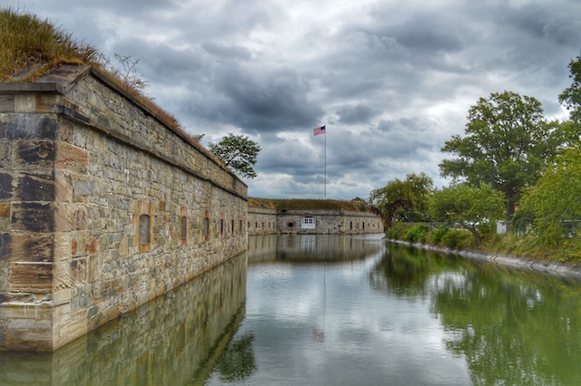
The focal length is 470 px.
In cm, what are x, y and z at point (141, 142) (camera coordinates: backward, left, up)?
(-1003, 320, 108)

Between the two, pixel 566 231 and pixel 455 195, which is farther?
pixel 455 195

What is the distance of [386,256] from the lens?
26328 mm

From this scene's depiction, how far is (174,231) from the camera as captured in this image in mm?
12688

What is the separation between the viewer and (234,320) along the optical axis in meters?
8.91

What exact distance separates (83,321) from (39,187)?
2.21 m

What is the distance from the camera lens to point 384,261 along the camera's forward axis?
23172 mm

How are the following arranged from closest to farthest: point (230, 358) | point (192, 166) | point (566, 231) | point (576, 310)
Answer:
1. point (230, 358)
2. point (576, 310)
3. point (192, 166)
4. point (566, 231)

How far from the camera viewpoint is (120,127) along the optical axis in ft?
29.7

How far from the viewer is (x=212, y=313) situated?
955 centimetres

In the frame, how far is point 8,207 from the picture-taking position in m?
6.65

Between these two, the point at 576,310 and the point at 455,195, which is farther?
the point at 455,195

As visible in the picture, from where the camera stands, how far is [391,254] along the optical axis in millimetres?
28688

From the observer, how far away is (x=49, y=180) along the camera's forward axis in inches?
264

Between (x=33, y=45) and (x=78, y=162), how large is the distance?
2.49m

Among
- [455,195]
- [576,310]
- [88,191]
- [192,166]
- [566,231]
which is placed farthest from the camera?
[455,195]

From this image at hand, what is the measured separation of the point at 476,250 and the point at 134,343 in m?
24.0

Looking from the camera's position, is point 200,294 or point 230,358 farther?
point 200,294

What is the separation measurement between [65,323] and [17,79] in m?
3.79

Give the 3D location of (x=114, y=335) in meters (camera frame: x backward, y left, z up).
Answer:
(-7.43, 2.79, -2.27)

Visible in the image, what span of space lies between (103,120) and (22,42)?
184cm

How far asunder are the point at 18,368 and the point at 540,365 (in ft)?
21.7

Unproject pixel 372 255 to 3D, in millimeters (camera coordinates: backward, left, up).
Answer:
(-26844, -4711, -3618)
